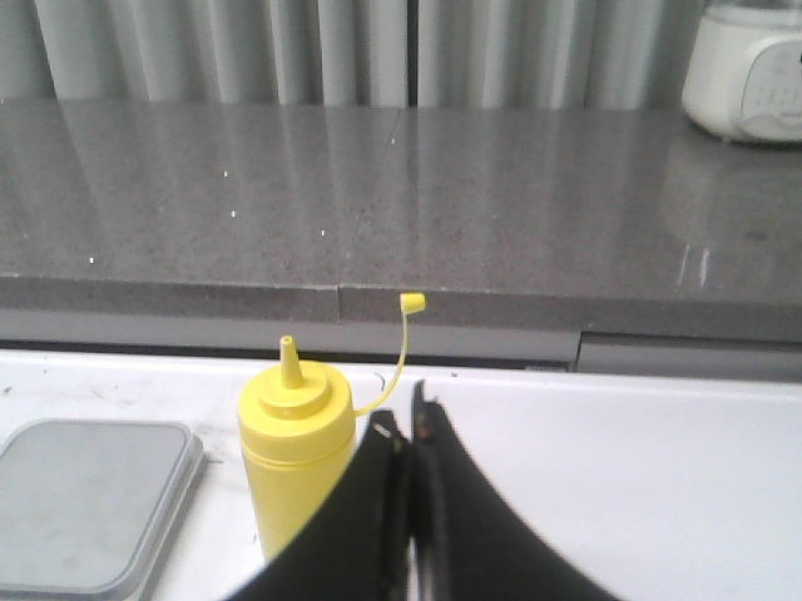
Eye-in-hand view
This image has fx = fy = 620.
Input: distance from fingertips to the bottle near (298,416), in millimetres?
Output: 201
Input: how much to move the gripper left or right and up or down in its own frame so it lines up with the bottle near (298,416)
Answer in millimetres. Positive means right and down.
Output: [-53, 98]
